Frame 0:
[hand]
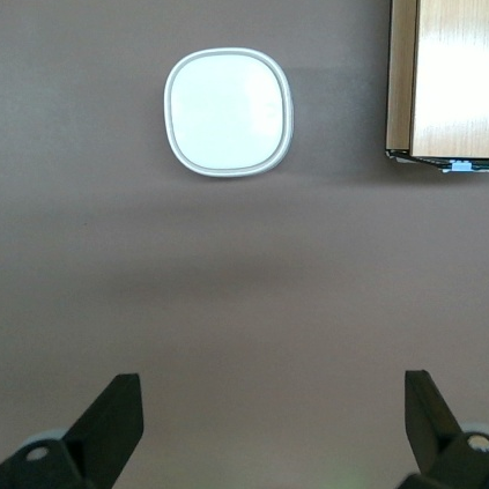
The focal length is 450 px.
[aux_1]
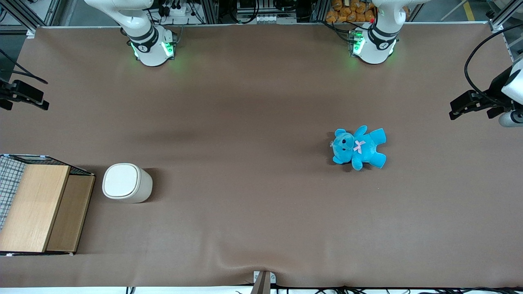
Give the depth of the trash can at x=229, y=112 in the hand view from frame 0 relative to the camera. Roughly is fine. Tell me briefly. I'd estimate 46 centimetres.
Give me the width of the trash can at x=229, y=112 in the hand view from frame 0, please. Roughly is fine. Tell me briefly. Close to 13 centimetres.
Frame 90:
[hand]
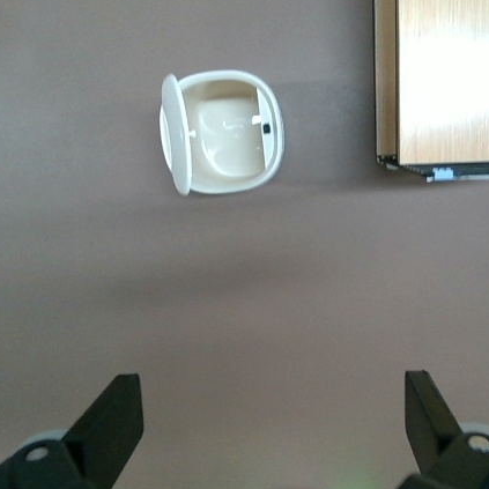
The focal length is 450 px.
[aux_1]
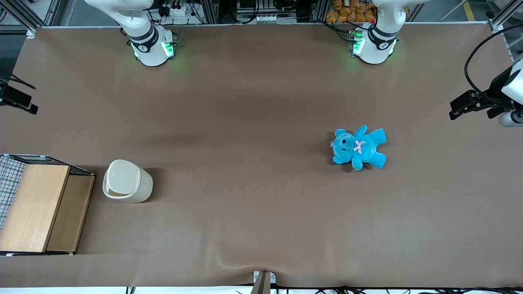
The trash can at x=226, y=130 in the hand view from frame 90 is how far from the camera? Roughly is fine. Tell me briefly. The depth is 60 centimetres.
